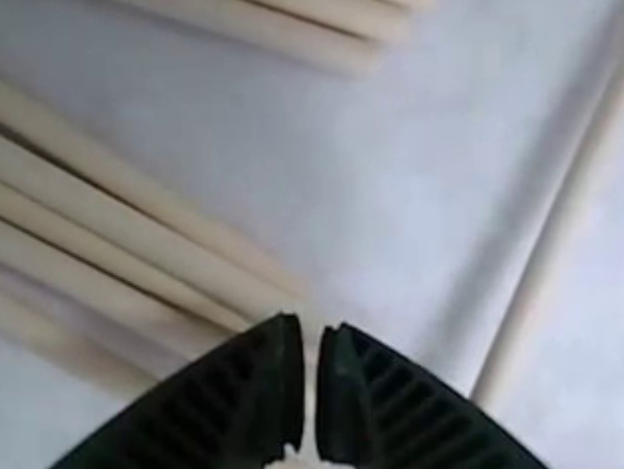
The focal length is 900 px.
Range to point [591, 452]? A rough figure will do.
Its depth is about 14 centimetres.

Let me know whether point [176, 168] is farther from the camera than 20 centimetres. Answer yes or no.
no

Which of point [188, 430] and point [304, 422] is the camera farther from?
The farther one is point [304, 422].

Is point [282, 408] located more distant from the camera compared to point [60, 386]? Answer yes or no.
no

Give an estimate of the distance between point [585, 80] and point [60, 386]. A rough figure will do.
Looks like 9 centimetres.

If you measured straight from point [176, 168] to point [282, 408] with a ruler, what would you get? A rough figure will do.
About 4 centimetres, straight-line.

